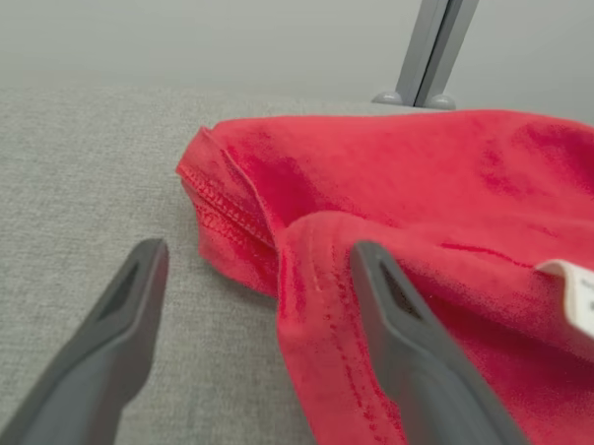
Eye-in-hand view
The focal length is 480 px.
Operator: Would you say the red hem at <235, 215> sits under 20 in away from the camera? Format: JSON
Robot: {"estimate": true}
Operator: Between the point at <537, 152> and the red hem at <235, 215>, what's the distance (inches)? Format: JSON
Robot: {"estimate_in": 4.0}
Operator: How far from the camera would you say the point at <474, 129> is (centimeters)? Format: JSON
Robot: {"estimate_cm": 16.3}
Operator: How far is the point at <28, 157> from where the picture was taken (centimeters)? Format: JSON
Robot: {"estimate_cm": 21.6}
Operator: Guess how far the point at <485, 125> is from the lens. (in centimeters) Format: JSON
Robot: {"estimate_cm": 16.2}
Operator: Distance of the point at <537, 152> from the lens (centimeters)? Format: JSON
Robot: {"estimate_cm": 16.0}
